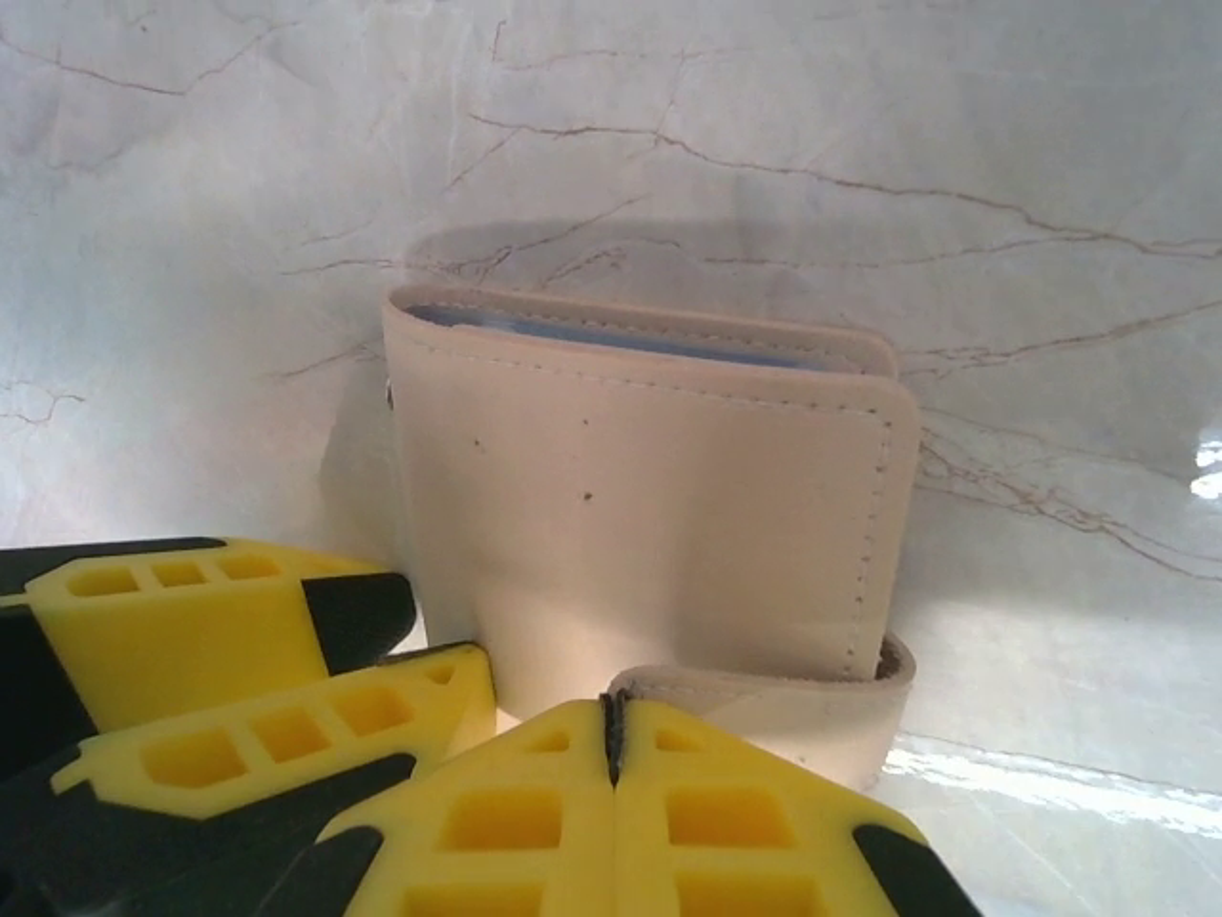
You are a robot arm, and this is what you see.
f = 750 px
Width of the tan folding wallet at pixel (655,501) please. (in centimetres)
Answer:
around 5.1 centimetres
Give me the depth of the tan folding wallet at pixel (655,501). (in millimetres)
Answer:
around 98 millimetres
